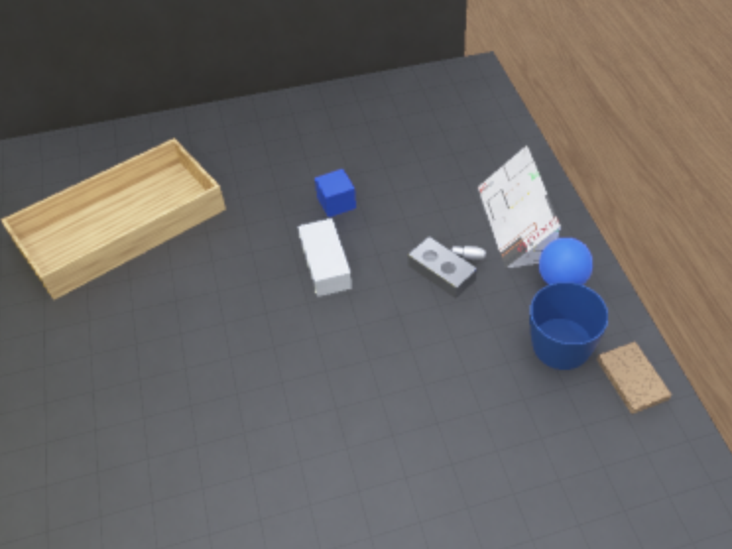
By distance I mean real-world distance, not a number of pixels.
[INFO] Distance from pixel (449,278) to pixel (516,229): 103 mm
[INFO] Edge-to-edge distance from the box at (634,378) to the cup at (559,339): 6 mm
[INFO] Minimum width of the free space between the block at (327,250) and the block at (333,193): 27 mm
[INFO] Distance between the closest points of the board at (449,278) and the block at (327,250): 67 mm
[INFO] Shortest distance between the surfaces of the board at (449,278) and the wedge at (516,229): 37 mm
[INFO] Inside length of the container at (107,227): 202 mm
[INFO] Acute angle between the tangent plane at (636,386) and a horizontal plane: 0°
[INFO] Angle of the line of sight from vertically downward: 39°
